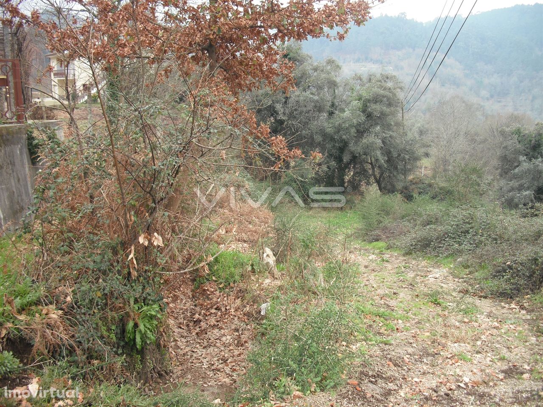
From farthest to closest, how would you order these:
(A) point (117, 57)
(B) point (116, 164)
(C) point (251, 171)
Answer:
(C) point (251, 171) > (A) point (117, 57) > (B) point (116, 164)

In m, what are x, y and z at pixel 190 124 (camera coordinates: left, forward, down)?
(0.91, 4.34, -0.89)

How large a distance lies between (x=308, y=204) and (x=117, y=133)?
1508 cm

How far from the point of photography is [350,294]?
6.01 metres

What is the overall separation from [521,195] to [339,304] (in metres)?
13.6

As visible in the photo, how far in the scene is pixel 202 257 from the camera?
620 centimetres

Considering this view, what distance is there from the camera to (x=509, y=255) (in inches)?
288

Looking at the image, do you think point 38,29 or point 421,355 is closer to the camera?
point 421,355

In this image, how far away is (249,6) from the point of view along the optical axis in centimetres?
647

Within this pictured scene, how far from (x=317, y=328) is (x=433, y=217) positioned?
8.60 meters

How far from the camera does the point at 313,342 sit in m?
4.20

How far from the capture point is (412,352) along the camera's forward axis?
4688 mm

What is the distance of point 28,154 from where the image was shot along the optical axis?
714cm

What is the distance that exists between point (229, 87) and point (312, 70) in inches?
516

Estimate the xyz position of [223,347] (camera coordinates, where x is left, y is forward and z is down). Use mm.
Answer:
(660, 5336, 1998)

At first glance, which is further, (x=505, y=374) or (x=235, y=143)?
(x=235, y=143)

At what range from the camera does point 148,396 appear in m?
4.05

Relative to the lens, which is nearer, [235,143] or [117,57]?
[235,143]

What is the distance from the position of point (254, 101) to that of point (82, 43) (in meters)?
13.4

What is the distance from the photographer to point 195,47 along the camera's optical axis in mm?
6758

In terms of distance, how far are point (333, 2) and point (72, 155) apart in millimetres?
4929

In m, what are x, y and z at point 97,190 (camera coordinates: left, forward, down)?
(1.89, 4.18, -0.14)

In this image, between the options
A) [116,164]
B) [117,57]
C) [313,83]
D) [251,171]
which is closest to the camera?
[116,164]
